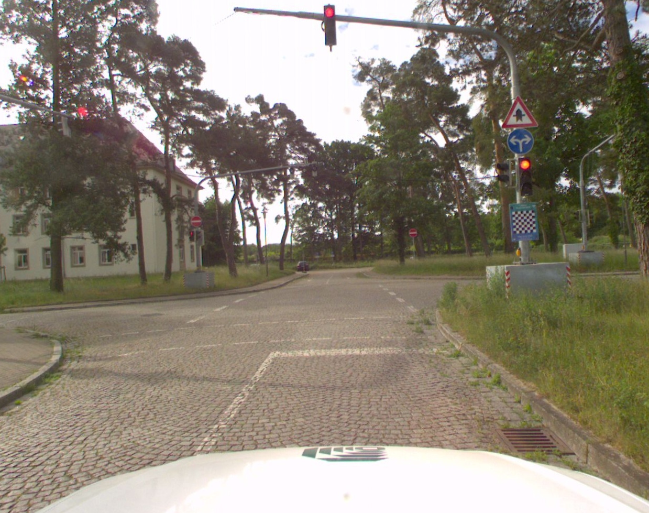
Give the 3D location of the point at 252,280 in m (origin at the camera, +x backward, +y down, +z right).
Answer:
(-35.27, 1.65, -4.95)

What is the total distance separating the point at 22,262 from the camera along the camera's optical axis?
53.5m

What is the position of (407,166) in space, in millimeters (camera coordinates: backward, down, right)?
(-38879, -6796, 6389)

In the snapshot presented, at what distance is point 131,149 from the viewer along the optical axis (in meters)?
28.6

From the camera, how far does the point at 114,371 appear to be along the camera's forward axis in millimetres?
7872

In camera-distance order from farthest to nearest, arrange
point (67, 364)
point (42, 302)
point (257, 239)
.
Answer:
point (257, 239) > point (42, 302) > point (67, 364)

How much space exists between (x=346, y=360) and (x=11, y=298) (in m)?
22.7

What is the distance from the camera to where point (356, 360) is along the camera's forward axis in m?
7.56

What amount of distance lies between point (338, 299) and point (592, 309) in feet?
34.0

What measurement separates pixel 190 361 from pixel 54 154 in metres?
21.1

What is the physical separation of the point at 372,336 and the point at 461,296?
129 inches

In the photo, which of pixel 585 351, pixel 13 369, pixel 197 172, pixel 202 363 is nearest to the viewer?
pixel 585 351

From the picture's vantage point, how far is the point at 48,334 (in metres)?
14.2

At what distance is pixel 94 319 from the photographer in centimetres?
1694

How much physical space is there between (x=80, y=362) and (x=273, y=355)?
413 cm

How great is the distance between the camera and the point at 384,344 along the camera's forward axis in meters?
8.83

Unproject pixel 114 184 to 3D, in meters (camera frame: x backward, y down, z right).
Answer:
(-27.50, -3.81, -11.19)

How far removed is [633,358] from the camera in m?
5.29

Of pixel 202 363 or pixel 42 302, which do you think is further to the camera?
pixel 42 302

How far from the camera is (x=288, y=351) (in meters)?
8.39

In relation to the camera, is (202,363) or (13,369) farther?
(13,369)

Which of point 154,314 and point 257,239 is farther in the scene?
point 257,239

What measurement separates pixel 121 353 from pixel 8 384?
2.90 meters
